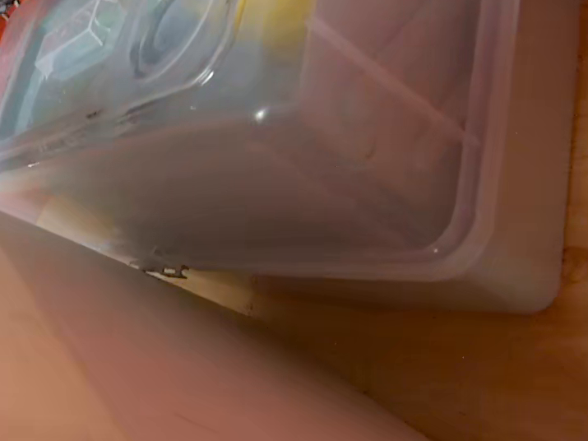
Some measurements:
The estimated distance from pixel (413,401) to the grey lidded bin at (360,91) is 20.3 centimetres.
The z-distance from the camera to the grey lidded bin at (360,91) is 20.4 centimetres.
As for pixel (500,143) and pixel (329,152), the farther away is pixel (500,143).
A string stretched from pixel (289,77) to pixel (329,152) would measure 3.0 centimetres.
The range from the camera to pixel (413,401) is 34.7 centimetres.
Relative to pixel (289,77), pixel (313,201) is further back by 4.9 centimetres.
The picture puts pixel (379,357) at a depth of 36.9 centimetres.
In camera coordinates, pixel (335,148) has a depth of 20.4 centimetres.
